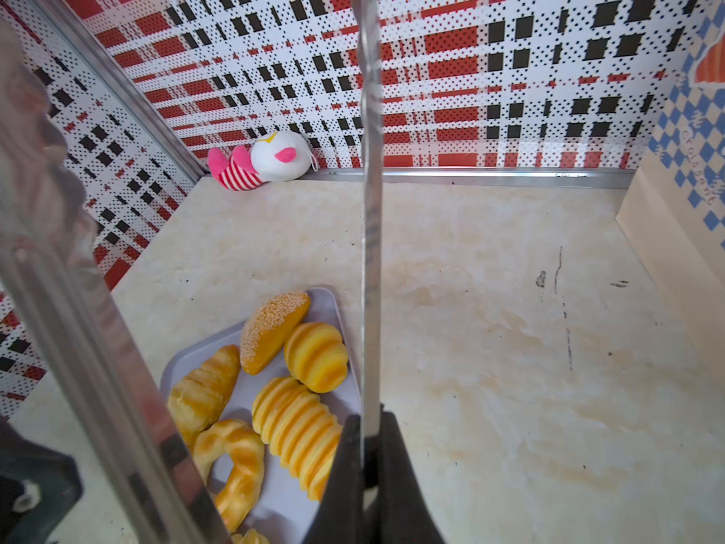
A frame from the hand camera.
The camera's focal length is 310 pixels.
the camera and point (716, 36) less than 90 millimetres apart? True or false?
false
For point (513, 190) and point (254, 181), whose distance to the camera is larger?
point (254, 181)
Find the depth of point (527, 355).
around 319 millimetres
Tell me how far into the scene point (583, 404) sits, measured from the camera.
around 282 millimetres
Range to point (503, 134)?
around 466 millimetres
Report the point-to-point distance between point (527, 355) and point (513, 190).
around 233 millimetres
Can you tell how far point (178, 38) is from the camera?
around 509 millimetres
